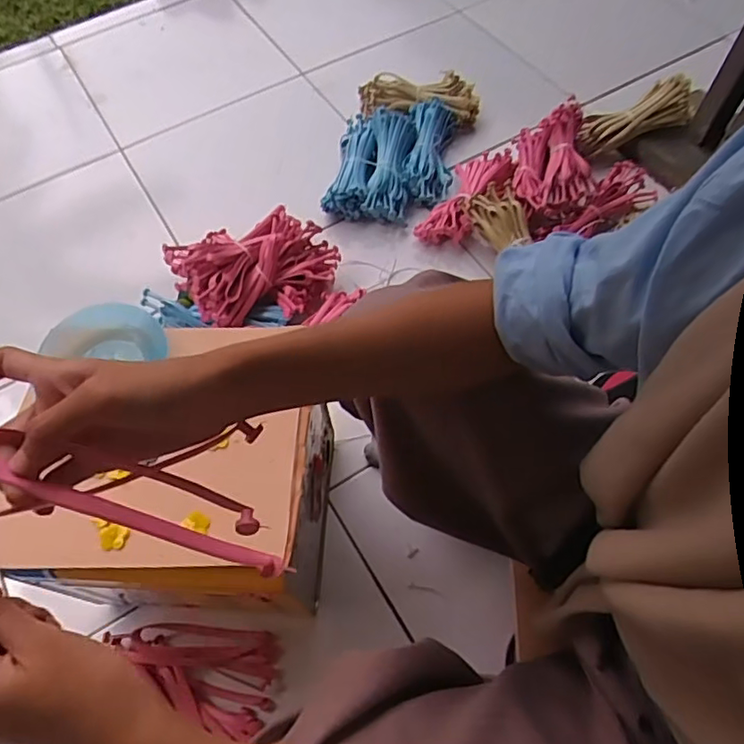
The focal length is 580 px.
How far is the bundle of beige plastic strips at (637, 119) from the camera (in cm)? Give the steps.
Opposite edges: (576, 139), (697, 93)
True size: about 21.8 cm
Size in the image = sqrt((697 - 576)^2 + (139 - 93)^2) = 129 px
Depth = focal length * true size / size in the image = 580 * 21.8 / 129 = 98.0 cm
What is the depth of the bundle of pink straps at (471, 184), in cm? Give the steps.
Opposite edges: (506, 149), (432, 245)
True size: about 20.1 cm
Size in the image = sqrt((506 - 432)^2 + (245 - 149)^2) = 121 px
Depth = focal length * true size / size in the image = 580 * 20.1 / 121 = 96.3 cm
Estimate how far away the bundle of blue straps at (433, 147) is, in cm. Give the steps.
Opposite edges: (434, 99), (427, 208)
True size: about 18.9 cm
Size in the image = sqrt((434 - 427)^2 + (208 - 99)^2) = 109 px
Depth = focal length * true size / size in the image = 580 * 18.9 / 109 = 100.6 cm
